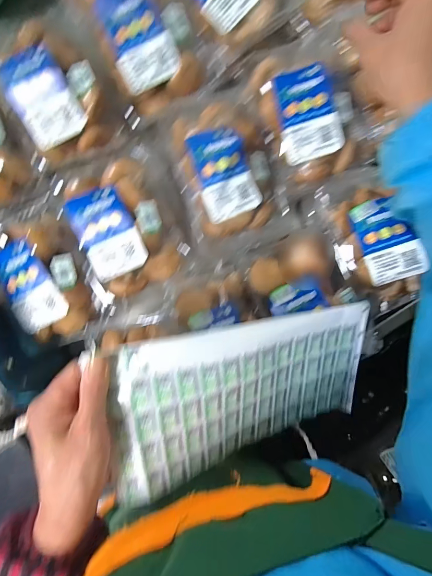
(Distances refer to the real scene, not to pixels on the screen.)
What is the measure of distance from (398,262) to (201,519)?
0.335m

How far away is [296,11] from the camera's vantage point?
428 millimetres

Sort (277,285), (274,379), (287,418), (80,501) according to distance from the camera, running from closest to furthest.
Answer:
(80,501) → (274,379) → (287,418) → (277,285)

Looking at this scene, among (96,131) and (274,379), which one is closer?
(274,379)

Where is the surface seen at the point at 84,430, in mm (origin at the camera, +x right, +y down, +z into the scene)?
(-101, 109, 260)

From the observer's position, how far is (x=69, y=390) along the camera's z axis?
27.4 centimetres

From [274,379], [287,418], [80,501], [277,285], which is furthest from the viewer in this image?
[277,285]

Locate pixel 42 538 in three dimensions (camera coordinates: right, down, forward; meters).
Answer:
(-0.133, 0.191, 0.258)

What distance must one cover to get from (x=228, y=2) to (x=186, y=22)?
5.3 centimetres

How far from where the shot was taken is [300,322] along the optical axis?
33.0 cm

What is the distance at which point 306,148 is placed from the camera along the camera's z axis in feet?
1.322

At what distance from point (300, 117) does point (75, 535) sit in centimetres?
46.1

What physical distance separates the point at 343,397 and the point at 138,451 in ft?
0.788

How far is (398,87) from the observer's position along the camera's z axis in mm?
284

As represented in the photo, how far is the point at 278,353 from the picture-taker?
12.98 inches

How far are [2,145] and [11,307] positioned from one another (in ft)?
0.651

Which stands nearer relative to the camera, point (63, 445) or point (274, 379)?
point (63, 445)

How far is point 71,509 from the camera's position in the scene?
0.255 m

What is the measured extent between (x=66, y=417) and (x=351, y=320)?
0.933 ft

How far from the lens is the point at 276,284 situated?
1.374 ft

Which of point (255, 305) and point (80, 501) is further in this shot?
point (255, 305)

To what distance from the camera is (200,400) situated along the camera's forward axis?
11.94 inches

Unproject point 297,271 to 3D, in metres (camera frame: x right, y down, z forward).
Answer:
(0.104, -0.022, 0.432)
